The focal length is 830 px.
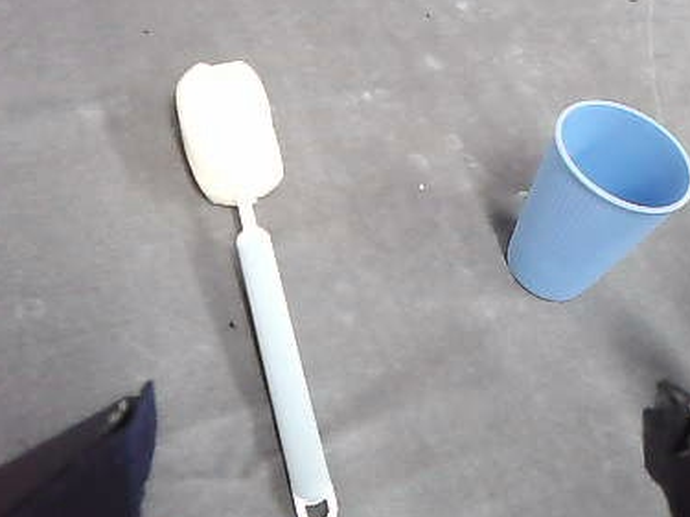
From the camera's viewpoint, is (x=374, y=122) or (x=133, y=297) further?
(x=374, y=122)

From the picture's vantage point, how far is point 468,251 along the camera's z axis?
52.9cm

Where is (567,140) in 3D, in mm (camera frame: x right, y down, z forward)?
(130, -69, 479)

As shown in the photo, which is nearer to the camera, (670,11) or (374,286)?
(374,286)

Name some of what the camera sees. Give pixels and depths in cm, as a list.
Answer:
- cup (597, 199): 42.3 cm

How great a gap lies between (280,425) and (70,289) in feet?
0.438

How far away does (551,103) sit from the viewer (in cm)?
64.0

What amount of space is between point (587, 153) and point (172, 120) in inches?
10.23

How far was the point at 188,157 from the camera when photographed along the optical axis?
0.494 m

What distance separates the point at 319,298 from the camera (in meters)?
0.481

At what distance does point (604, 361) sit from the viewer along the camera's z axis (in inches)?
19.67

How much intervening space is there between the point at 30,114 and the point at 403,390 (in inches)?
10.92

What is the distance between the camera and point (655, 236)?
0.577 meters

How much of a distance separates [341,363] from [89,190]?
0.580 ft

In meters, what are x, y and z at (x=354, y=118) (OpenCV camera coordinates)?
(0.006, -0.097, 0.579)

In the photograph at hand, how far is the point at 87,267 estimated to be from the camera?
1.508 feet

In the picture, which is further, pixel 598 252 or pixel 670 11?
pixel 670 11

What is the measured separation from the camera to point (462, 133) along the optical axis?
23.47 inches
